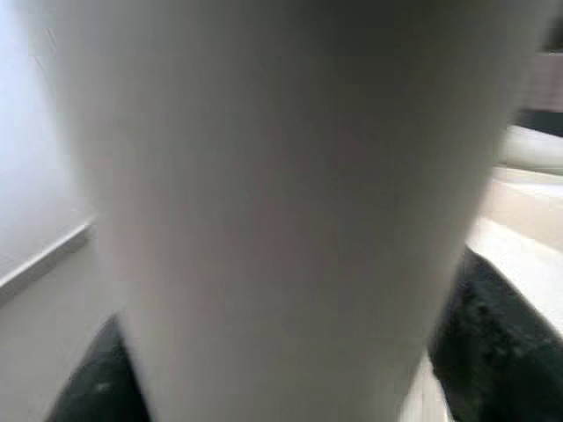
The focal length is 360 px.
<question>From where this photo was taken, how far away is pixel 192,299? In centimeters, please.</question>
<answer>5.3</answer>
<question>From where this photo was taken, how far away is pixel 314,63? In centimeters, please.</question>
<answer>4.0</answer>
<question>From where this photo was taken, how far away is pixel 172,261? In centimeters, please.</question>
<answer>5.2</answer>
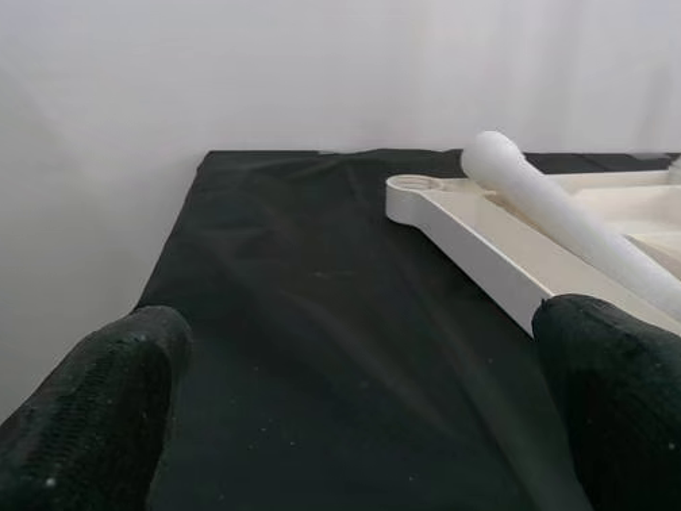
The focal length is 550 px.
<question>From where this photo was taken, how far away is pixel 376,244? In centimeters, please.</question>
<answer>47.5</answer>
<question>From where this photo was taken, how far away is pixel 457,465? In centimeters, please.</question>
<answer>24.6</answer>
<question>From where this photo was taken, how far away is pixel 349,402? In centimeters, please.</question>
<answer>28.2</answer>
